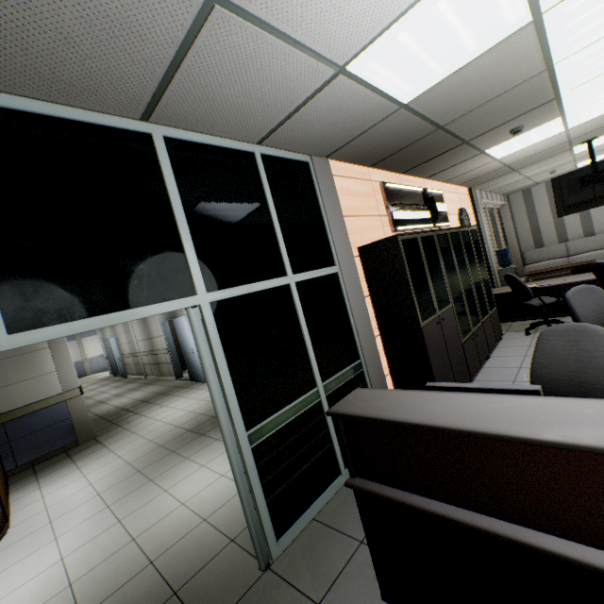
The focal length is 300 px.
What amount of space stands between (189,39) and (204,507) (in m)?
3.83

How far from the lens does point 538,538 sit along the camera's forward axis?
1124mm

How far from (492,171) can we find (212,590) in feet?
26.4

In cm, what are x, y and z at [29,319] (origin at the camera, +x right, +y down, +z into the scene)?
(-139, 9, 154)

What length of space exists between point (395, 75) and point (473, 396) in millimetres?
2348

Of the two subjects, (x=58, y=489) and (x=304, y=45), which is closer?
(x=304, y=45)

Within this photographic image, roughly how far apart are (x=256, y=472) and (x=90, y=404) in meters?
10.8

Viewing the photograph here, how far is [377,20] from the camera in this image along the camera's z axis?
175 centimetres

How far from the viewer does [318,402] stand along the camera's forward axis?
2867 millimetres

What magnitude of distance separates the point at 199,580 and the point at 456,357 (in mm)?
3507

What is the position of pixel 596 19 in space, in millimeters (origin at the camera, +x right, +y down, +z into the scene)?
(2228, -2135, 2281)

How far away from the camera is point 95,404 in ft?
32.9

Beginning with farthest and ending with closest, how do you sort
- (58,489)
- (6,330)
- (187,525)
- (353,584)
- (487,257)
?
(487,257), (58,489), (187,525), (353,584), (6,330)

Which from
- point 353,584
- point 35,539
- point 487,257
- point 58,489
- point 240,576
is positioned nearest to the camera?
point 353,584

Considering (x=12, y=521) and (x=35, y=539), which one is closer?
(x=35, y=539)

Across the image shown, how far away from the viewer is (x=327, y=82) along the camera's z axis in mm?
2197

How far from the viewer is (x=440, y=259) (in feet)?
13.4

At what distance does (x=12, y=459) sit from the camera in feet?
18.2

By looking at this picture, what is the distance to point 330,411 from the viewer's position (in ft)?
5.54

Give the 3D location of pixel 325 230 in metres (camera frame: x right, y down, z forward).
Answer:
(0.26, -0.79, 3.36)

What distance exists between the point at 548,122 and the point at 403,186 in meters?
2.10

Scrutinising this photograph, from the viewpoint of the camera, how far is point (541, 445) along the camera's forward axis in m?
1.02

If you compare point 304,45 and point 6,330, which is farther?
point 304,45
